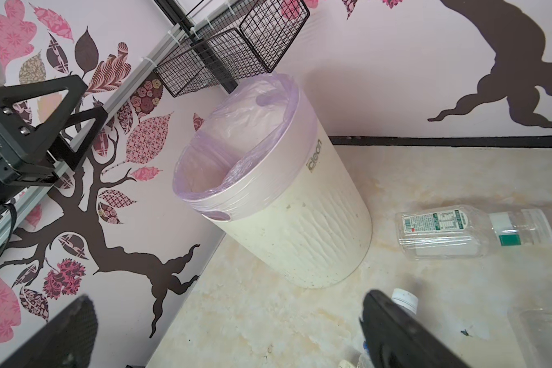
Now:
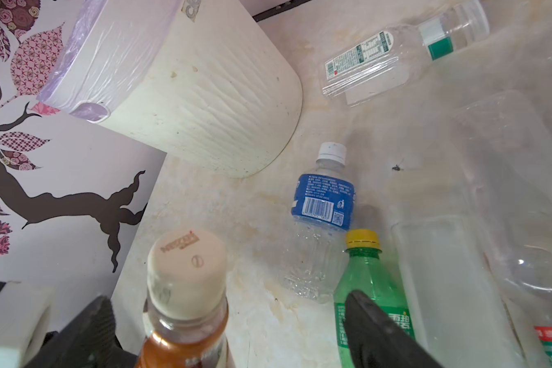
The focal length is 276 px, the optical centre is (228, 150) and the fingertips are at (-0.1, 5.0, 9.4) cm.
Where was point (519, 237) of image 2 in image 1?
out of view
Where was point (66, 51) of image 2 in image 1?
[222, 176]
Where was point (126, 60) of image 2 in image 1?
[262, 193]
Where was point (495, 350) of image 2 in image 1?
out of view
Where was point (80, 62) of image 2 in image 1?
[232, 189]
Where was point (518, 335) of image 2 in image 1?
out of view
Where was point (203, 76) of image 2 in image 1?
[308, 210]
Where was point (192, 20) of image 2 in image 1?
[311, 171]
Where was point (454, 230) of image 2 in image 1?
out of view
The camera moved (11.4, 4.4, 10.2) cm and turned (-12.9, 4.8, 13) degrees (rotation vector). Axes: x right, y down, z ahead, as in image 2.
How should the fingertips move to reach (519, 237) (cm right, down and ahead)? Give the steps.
Match in image 1: out of view, so can't triangulate
Estimated depth: about 18.5 cm
Right of the camera: about 19.6 cm
Down from the camera: about 5.5 cm
Offset = (right, down, depth) - fingertips = (19.6, 5.5, 18.5) - (-0.1, 5.0, 9.4) = (19.7, 0.5, 9.1) cm
Between the fingers? no
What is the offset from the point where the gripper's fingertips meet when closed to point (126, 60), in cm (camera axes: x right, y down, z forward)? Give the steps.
Match in image 1: (262, 193)
Lens distortion: small
Without the rotation = (262, 193) rotated by (12.9, -4.8, -13) degrees = (240, 125)
Shift in x = 240 - 126 = 114 px
Pixels from centre = 240 - 228 = 12 px
Depth = (focal length * move right - pixels from centre * move ahead) / shift = (276 * 11.4 - 12 * 10.2) / 114 = (3146.4 - 122.4) / 114 = 3024 / 114 = 26.5 cm
Right of the camera: about -9.8 cm
Down from the camera: about -8.1 cm
Offset = (right, down, depth) - fingertips = (-9.8, -8.1, 26.5) - (-0.1, 5.0, 9.4) = (-9.7, -13.1, 17.1) cm
Between the fingers? no
